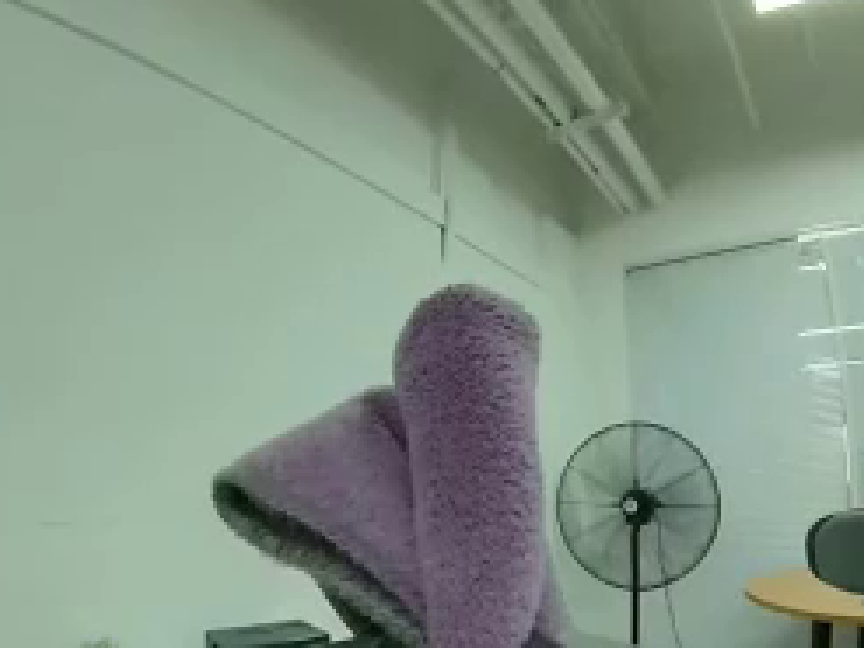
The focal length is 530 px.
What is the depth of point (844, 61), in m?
2.106
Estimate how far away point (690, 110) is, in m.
2.594
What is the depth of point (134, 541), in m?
1.002
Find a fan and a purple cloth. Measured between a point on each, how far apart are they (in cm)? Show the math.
Fan: at (638, 495), depth ~ 228.7 cm
Purple cloth: at (404, 495), depth ~ 10.1 cm
Offset in the image plane ~ 98.4 cm
Depth offset = 228.7 - 10.1 = 218.6 cm
Distance = sqrt(offset in the image plane**2 + depth offset**2) = sqrt(98.4**2 + 218.6**2) = 239.7 cm
